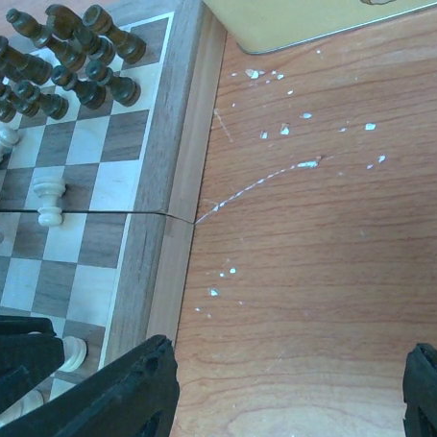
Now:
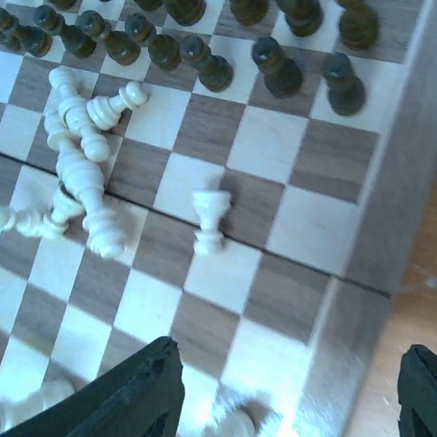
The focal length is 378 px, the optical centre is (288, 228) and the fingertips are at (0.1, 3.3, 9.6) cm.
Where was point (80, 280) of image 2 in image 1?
out of view
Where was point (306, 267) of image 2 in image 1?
[113, 212]
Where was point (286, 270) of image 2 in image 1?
[101, 220]
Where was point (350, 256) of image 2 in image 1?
[137, 195]
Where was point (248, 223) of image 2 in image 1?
[79, 197]
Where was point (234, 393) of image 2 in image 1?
[75, 323]
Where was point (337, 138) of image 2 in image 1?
[126, 121]
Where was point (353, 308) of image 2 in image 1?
[141, 230]
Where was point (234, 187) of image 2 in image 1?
[70, 176]
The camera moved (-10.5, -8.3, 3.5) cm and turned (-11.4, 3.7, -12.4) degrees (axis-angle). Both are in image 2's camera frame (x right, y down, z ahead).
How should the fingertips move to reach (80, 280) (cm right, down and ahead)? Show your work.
Same point in image 1: out of view, so can't triangulate
Estimated depth ≈ 18.6 cm
Right of the camera ≈ -10.4 cm
Down from the camera ≈ 2.6 cm
From the fingertips = (right, down, depth) − fingertips = (-10.4, 2.6, 18.6) − (0.1, 3.3, 9.6) = (-10.5, -0.7, 9.0) cm
Would closing now pinch that exact spot? no
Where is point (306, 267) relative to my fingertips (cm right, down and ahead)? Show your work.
Same point in image 1: (113, 212)
Lens distortion: small
With the camera's turn undone = (113, 212) rotated by (11.4, -3.7, 12.4) degrees = (91, 90)
Shift in x = 91 − 306 = -215 px
Pixels from centre = 91 − 288 = -197 px
Depth = (focal length × move right − pixels from centre × move ahead) / shift = (378 × (-10.5) − (-197) × 3.5) / (-215) = (-3969 − (-689.5)) / (-215) = -3279.5 / (-215) = 15.3 cm
Right of the camera = (x − centre x) × depth / focal length = (306 − 288) × 15.3 / 378 = 0.7 cm
Down from the camera = (y − centre y) × depth / focal length = (267 − 228) × 15.3 / 378 = 1.6 cm
From the fingertips = (right, down, depth) − fingertips = (0.7, 1.6, 15.3) − (0.1, 3.3, 9.6) = (0.6, -1.7, 5.7) cm
Would closing now pinch that exact spot? no
